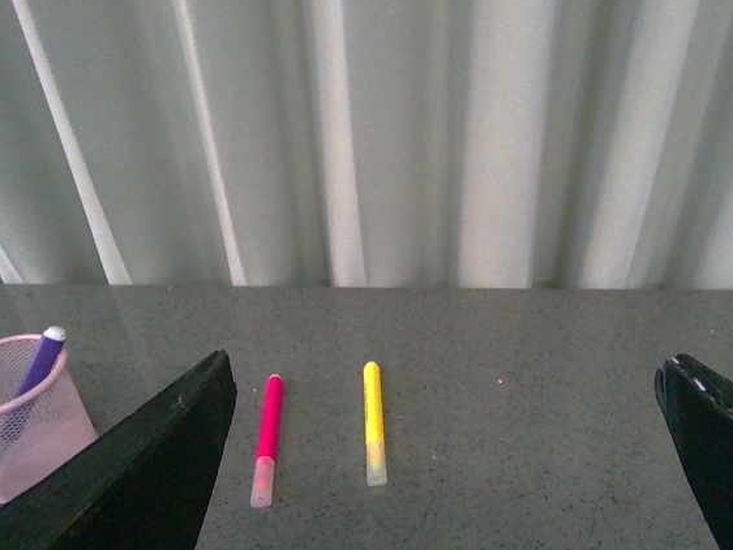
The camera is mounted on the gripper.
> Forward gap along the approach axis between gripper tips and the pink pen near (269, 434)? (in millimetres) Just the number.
224
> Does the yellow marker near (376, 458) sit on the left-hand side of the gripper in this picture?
yes
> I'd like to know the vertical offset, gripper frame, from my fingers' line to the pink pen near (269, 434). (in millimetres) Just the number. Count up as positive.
-281
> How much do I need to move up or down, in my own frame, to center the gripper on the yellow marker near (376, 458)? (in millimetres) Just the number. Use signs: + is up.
-282
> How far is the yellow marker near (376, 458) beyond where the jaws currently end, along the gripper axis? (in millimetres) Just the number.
202
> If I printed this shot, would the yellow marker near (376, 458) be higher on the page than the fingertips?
no
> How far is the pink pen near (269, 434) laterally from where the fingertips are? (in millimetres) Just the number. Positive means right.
-115
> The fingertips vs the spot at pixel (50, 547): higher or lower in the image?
higher
